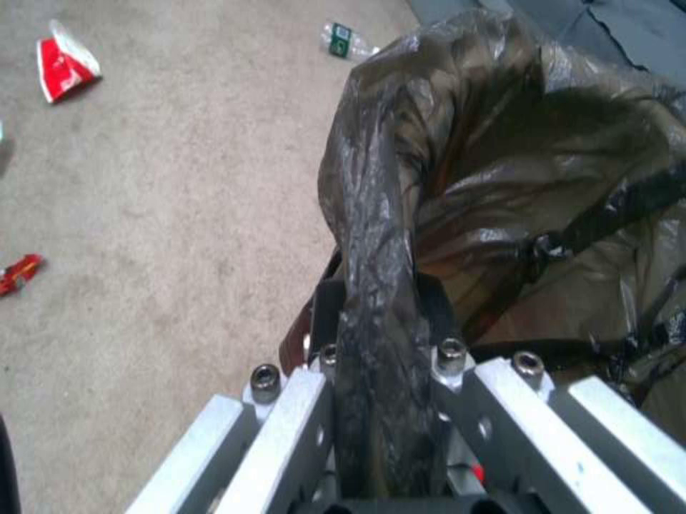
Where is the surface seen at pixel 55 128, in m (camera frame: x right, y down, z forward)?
(-0.494, -0.171, 0.601)

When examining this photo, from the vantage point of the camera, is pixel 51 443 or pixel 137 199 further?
pixel 137 199

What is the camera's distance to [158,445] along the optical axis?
40.1 centimetres

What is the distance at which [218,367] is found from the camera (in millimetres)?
464

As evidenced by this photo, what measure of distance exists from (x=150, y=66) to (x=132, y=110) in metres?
0.117

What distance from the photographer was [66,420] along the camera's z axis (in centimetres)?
38.7

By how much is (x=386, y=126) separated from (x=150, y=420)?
16.37 inches

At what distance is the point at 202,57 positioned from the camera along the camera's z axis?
2.606 ft

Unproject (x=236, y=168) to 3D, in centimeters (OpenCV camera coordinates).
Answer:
(-19.1, -12.6, 64.8)

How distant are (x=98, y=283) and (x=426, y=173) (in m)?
0.506

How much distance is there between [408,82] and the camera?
129 mm

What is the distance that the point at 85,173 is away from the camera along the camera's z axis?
57.0 cm

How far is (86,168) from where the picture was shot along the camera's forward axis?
22.71 inches

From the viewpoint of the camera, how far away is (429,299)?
0.118 m

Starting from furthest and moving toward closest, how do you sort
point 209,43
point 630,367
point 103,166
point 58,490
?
1. point 209,43
2. point 103,166
3. point 58,490
4. point 630,367

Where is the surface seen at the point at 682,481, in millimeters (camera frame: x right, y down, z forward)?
(62, 30, 62)

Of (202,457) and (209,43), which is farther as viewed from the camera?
(209,43)

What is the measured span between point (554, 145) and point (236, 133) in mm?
630

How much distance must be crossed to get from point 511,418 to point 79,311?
535 mm

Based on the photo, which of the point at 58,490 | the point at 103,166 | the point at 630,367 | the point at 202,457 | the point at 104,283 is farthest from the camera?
the point at 103,166

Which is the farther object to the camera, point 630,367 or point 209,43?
point 209,43

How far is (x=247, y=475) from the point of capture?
0.069 m

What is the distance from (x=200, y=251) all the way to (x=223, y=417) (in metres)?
0.495
